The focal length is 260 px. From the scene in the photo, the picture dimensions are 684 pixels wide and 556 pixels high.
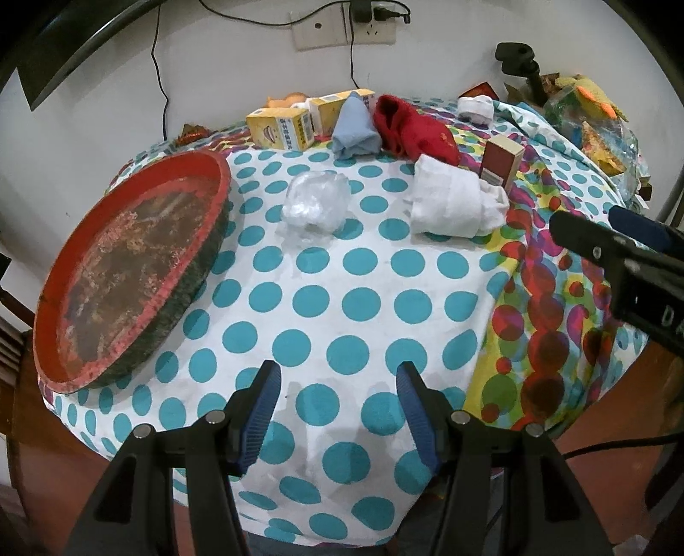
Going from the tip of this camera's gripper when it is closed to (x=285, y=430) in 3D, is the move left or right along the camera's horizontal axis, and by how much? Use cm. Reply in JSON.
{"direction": "left", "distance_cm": 2.9}

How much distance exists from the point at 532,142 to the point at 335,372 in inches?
17.60

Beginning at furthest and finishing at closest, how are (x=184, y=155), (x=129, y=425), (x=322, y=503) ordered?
(x=184, y=155) > (x=129, y=425) > (x=322, y=503)

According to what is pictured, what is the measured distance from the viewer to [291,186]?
0.639ft

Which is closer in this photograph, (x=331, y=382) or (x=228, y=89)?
(x=331, y=382)

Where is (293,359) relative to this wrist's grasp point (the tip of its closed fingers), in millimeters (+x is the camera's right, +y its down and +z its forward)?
(-27, 4, 23)

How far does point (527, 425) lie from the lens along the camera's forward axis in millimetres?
61

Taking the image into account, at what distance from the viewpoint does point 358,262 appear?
0.612 ft

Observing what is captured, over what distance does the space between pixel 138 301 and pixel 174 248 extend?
64 mm

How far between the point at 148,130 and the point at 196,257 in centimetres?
46.4

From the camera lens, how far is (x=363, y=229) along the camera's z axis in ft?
0.67

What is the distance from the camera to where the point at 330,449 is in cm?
12.3

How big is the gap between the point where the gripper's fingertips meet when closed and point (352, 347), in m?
0.03

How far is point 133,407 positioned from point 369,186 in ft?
0.92

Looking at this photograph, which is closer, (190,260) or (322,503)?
(322,503)

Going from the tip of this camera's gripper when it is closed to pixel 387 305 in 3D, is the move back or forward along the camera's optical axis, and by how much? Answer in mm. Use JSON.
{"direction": "forward", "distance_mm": 35}

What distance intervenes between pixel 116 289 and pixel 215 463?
259 mm

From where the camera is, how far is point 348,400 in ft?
0.45

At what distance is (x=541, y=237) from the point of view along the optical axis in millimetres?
181

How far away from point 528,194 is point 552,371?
18.8cm

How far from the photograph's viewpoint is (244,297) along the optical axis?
0.596 feet

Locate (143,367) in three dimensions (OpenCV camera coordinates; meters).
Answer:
(-0.152, 0.057, 0.159)

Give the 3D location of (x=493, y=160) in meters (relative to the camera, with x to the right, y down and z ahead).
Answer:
(0.131, -0.113, 0.170)

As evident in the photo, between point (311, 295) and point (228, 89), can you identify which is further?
point (228, 89)

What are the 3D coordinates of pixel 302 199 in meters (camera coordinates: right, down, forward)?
(-0.026, -0.070, 0.184)

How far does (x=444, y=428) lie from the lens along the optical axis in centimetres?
6.9

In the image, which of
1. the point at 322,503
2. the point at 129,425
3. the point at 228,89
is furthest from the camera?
the point at 228,89
